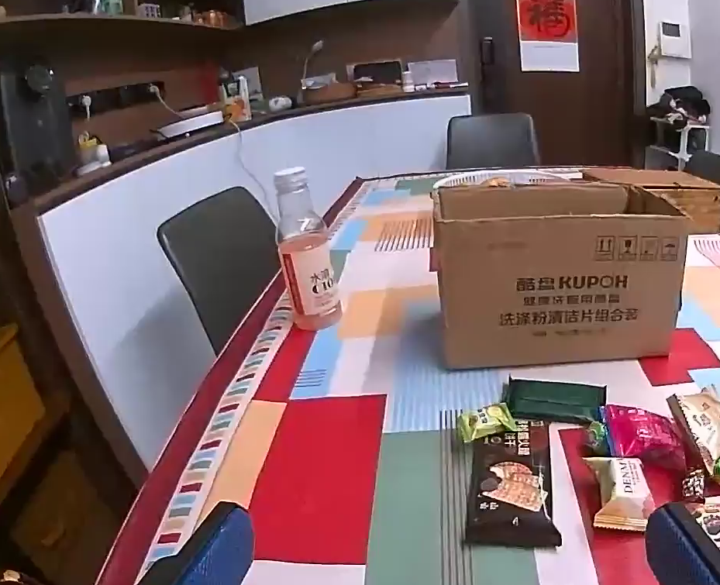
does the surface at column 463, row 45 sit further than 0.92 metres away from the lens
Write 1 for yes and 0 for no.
1
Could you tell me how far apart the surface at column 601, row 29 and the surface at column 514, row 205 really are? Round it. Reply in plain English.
It comes to 2.47 metres.
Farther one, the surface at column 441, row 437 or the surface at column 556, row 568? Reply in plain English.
My answer is the surface at column 441, row 437.
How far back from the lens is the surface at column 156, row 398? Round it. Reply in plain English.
That's 1.17 metres.
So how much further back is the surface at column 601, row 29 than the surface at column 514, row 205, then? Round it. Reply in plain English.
Looks like 1.66 metres.
